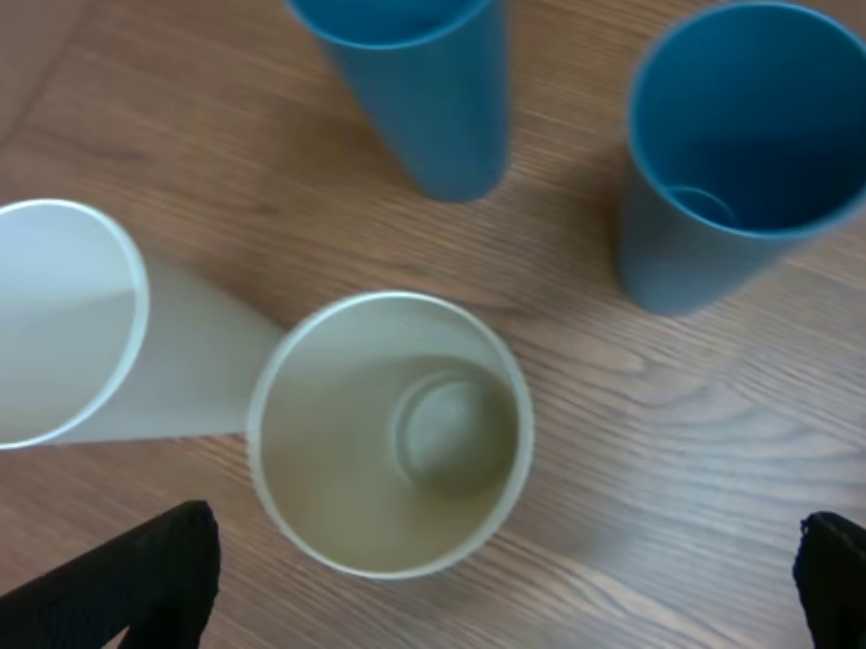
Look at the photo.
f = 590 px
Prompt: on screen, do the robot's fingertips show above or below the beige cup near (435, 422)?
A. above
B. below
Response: B

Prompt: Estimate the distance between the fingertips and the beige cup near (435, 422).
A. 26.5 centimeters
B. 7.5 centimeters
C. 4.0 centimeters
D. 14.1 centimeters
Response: A

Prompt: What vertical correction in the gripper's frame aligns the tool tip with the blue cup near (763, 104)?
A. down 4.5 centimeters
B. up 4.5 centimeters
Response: B

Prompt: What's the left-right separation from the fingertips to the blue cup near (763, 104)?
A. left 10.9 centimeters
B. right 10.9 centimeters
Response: B

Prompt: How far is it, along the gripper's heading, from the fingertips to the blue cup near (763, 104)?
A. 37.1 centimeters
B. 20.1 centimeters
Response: B

